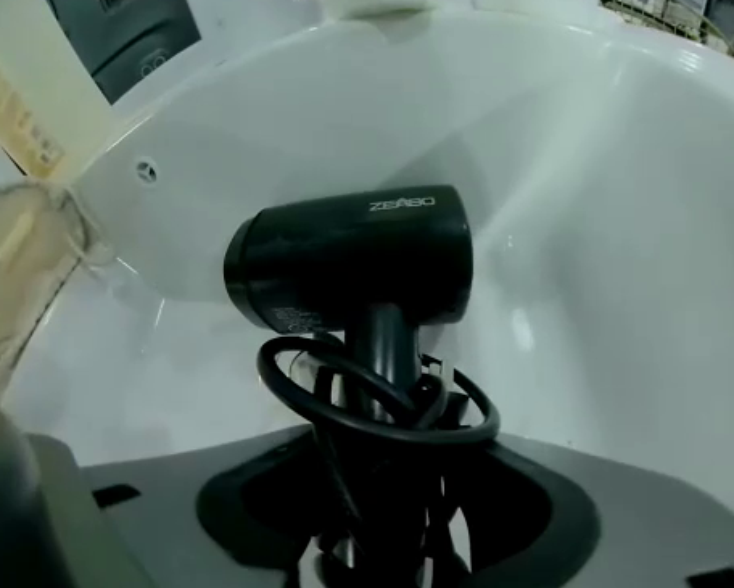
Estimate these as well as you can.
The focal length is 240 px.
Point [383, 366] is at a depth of 9 cm.
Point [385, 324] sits 10 cm from the camera.
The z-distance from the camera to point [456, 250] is 9 cm.
